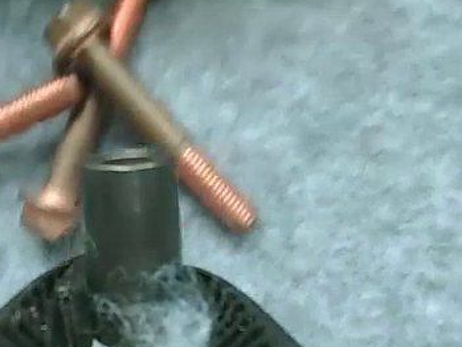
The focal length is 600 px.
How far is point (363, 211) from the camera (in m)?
0.163
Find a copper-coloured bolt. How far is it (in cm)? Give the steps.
Location: (73, 32)
Edges: (59, 14), (225, 225)
Apparent size = sqrt((225 - 59)^2 + (225 - 14)^2) = 268 px
Real size ≈ 7.2 cm
Depth = focal length * real size / apparent size = 600 * 7.2 / 268 = 16.1 cm
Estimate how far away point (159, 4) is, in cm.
17.1
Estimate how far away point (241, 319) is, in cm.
10.7
